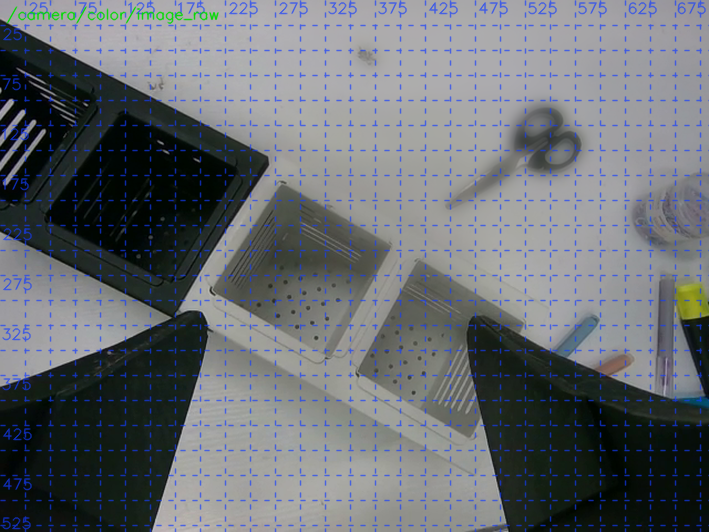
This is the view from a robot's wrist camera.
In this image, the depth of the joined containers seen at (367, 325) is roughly 24.0 cm.
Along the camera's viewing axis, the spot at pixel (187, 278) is 23.2 cm out.
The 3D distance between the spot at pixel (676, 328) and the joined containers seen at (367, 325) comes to 35.0 cm.
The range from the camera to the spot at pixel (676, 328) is 41.1 cm.
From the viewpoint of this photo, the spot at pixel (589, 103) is 44.7 cm away.
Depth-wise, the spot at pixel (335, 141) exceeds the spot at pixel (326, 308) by 5.6 cm.
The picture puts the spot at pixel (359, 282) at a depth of 35.1 cm.
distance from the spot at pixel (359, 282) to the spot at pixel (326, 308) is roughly 3.4 cm
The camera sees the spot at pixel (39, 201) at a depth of 22.8 cm.
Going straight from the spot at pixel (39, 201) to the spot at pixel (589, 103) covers 49.0 cm.
